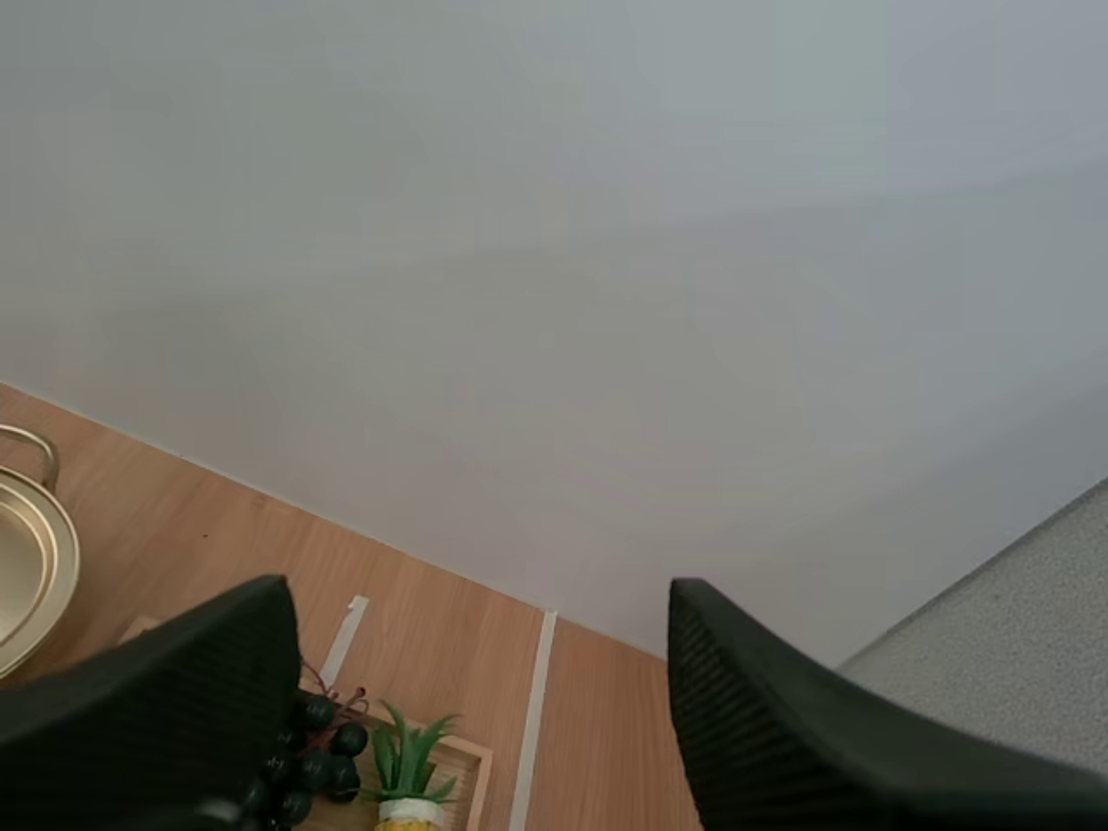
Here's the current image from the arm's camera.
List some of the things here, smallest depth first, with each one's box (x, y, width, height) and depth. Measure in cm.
dark grape bunch: [241, 689, 128, 142]; 39.0 cm
gold metal pot: [0, 424, 80, 253]; 40.0 cm

